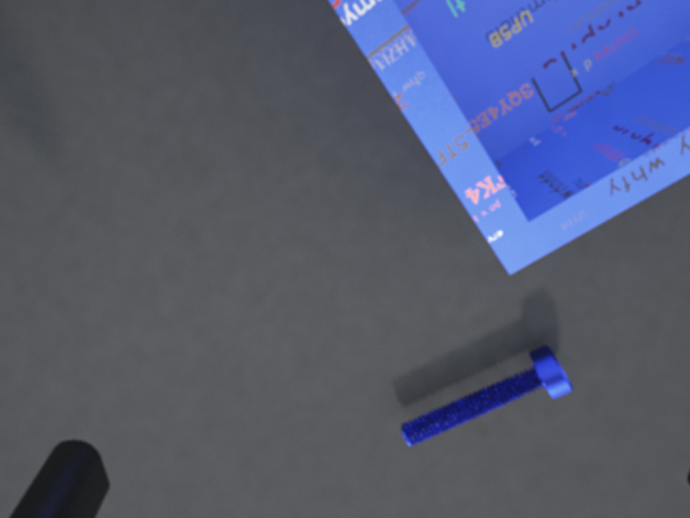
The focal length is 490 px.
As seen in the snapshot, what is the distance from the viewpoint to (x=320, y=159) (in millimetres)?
97

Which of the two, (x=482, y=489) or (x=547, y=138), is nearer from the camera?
(x=547, y=138)

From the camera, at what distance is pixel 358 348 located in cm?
11.8

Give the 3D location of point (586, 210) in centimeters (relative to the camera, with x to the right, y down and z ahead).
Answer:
(3.4, -0.7, 6.9)

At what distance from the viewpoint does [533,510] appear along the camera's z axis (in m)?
0.14

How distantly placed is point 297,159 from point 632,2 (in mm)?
63

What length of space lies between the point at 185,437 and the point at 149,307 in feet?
0.14

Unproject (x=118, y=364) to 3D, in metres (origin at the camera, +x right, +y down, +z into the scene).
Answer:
(-0.056, 0.026, 0.121)

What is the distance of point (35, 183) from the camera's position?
10.0 cm

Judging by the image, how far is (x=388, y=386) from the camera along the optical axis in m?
0.12

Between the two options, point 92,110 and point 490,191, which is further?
point 92,110

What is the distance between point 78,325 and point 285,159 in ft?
0.21

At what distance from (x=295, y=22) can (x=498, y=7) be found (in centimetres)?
3.4

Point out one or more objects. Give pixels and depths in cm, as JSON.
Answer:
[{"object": "bolt", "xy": [491, 397], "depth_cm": 11.5}]

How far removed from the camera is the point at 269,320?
0.12 metres

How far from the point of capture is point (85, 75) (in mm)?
90

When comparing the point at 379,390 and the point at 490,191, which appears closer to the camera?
the point at 490,191

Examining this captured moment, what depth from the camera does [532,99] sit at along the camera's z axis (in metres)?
0.09
